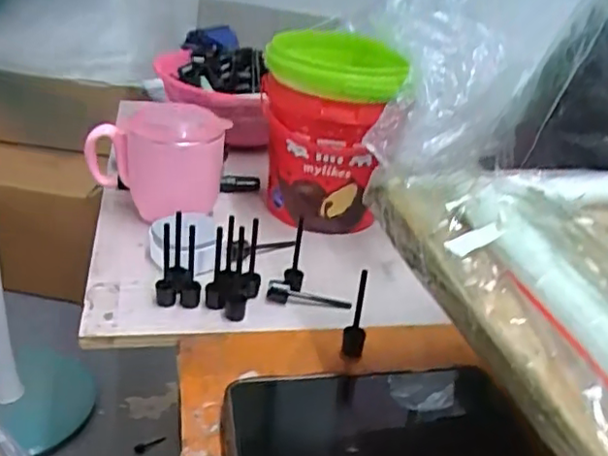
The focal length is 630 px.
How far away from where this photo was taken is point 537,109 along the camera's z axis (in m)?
0.45

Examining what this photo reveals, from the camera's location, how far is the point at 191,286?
45.3 cm

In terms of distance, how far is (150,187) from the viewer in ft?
2.05

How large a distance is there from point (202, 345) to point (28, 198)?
4.045ft

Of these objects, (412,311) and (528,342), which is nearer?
(528,342)

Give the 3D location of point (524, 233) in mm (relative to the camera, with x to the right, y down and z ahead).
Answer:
(97, 2, 277)

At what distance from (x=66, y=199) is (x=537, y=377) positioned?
135.8 cm

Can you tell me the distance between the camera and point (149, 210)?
676 mm

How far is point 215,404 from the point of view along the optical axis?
14.65 inches

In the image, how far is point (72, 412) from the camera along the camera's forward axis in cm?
141.1

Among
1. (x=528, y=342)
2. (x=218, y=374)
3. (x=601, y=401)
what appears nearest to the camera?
(x=601, y=401)

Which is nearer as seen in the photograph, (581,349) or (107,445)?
(581,349)

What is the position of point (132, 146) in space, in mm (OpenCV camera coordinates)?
(-146, -69, 544)

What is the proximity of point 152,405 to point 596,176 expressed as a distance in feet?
3.79

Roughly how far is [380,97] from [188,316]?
0.23 meters

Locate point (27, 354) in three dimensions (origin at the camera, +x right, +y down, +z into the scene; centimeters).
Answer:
(-60.1, 27.5, 139.6)

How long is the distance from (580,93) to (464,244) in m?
0.20

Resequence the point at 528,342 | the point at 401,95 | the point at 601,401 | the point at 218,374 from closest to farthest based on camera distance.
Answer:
the point at 601,401 < the point at 528,342 < the point at 218,374 < the point at 401,95

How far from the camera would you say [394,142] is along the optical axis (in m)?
0.50

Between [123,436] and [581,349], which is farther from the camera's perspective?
[123,436]

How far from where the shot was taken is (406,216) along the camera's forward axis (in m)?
0.32

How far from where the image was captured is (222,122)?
1.737ft

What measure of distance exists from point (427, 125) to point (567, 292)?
10.83 inches
